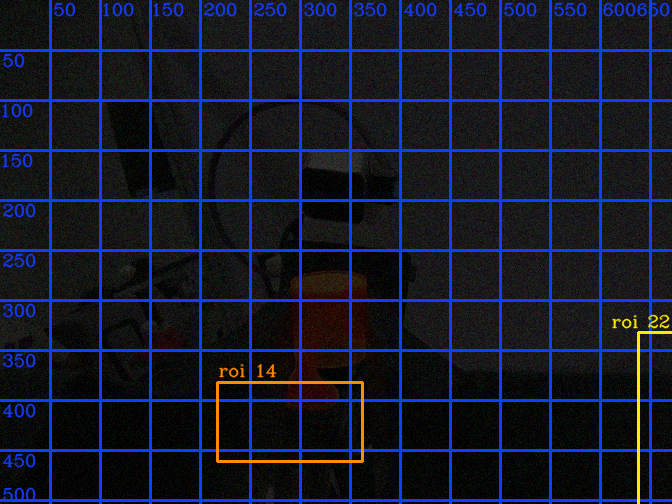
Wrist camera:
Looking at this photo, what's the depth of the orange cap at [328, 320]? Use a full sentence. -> The camera is separated from the orange cap at [328, 320] by 13.0cm.
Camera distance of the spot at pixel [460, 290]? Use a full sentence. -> The estimated depth of the spot at pixel [460, 290] from the camera is 77.7cm.
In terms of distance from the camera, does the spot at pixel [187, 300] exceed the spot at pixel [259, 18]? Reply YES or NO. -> YES
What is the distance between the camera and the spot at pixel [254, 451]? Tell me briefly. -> The spot at pixel [254, 451] sits 7.9cm from the camera.
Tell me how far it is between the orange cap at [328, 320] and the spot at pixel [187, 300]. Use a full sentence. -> The straight-line distance between the orange cap at [328, 320] and the spot at pixel [187, 300] is 96.6cm.
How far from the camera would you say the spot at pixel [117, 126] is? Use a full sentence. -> The spot at pixel [117, 126] has a depth from the camera of 96.1cm.
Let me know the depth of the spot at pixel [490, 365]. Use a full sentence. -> From the lens, the spot at pixel [490, 365] is about 80.0cm away.
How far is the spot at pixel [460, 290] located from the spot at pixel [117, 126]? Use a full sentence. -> Measured point to point, the spot at pixel [460, 290] and the spot at pixel [117, 126] are 85.8cm apart.
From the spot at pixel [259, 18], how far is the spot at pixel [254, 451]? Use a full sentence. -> Measured in 3D, the distance from the spot at pixel [259, 18] to the spot at pixel [254, 451] is 79.6cm.
